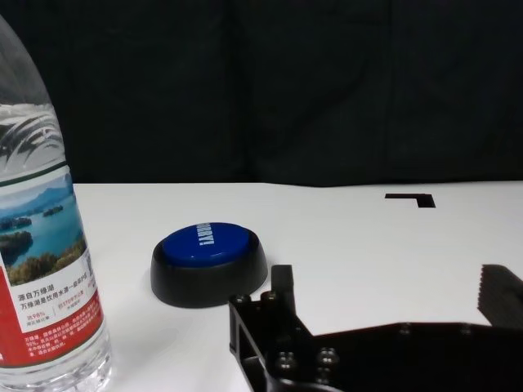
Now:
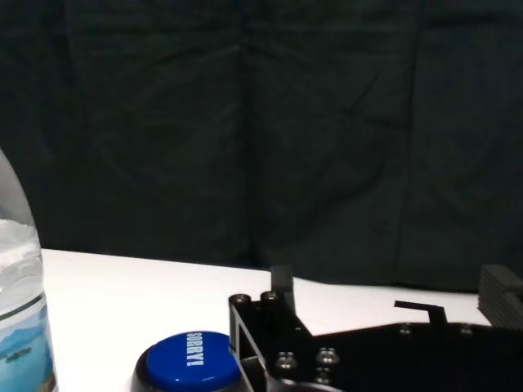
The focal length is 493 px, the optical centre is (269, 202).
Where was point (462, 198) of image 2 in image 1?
[444, 89]
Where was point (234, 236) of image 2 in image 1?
[230, 152]
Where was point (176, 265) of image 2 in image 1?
[177, 185]
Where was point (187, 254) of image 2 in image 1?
[186, 174]
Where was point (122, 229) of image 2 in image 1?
[121, 154]
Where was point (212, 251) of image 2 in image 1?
[210, 169]
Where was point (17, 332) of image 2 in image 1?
[49, 191]
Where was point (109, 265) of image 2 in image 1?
[113, 189]
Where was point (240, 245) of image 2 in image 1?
[236, 161]
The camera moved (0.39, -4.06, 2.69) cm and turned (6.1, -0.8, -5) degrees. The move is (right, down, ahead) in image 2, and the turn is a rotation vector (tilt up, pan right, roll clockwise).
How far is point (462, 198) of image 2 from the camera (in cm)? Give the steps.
In image 1: (444, 89)
Lens distortion: small
Without the rotation = (444, 89) rotated by (-6.1, 0.8, 5) degrees = (456, 158)
Parallax in y = 158 − 198 = -40 px
Pixels from centre = 158 − 202 = -44 px
Depth = (focal length × move down − pixels from centre × move ahead) / parallax = (493 × (-4.06) − (-44) × 2.69) / (-40) = (-2001.58 − (-118.36)) / (-40) = -1883.22 / (-40) = 47.1 cm
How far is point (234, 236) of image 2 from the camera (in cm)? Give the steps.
In image 1: (230, 152)
Lens distortion: small
Without the rotation = (230, 152) rotated by (-6.1, 0.8, 5) degrees = (239, 202)
Parallax in y = 202 − 236 = -34 px
Pixels from centre = 202 − 202 = 0 px
Depth = (focal length × move down − pixels from centre × move ahead) / parallax = (493 × (-4.06) − 0 × 2.69) / (-34) = (-2001.58 − 0) / (-34) = -2001.58 / (-34) = 58.9 cm
